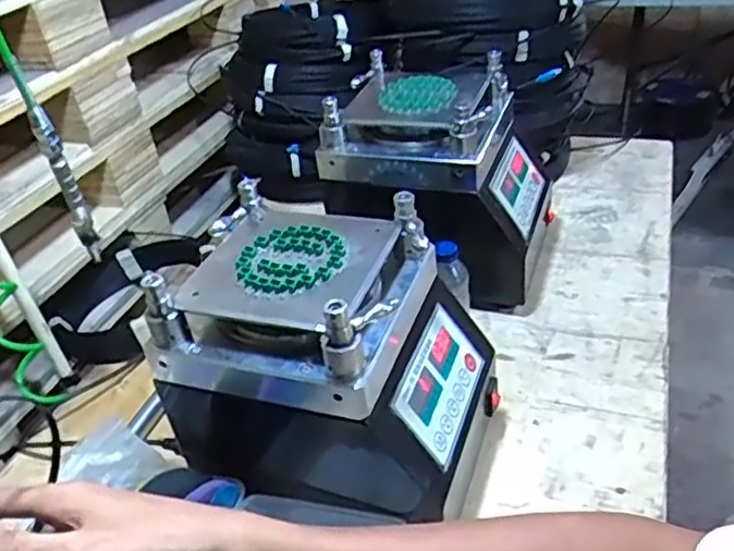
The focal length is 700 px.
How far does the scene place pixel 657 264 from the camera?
1.026 meters

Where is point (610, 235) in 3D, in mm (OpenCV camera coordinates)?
(392, -64, 1120)

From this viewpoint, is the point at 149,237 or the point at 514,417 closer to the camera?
the point at 514,417

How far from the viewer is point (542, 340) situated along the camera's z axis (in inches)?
36.80

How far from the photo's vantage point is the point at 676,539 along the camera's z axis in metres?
0.384

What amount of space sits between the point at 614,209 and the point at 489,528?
895 mm

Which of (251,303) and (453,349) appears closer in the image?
(251,303)

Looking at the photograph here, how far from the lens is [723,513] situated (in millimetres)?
1607

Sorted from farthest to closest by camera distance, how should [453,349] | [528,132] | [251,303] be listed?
[528,132] → [453,349] → [251,303]

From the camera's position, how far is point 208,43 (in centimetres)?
144.8

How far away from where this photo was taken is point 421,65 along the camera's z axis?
1.167 meters

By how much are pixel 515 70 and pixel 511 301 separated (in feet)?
1.242

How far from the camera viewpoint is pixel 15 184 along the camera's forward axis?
0.989m

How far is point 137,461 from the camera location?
0.688m

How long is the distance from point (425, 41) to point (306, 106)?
0.240 metres

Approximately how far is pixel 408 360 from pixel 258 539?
30.2cm

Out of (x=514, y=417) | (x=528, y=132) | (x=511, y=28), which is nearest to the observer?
(x=514, y=417)

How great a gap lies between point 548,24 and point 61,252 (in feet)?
2.630

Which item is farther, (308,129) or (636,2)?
(636,2)

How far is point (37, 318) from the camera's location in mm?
913

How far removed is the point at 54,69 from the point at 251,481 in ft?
2.226

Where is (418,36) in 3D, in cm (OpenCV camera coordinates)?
(8.3, -38.1, 111.0)

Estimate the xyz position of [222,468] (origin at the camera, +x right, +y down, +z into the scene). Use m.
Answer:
(-0.145, 0.195, 0.701)
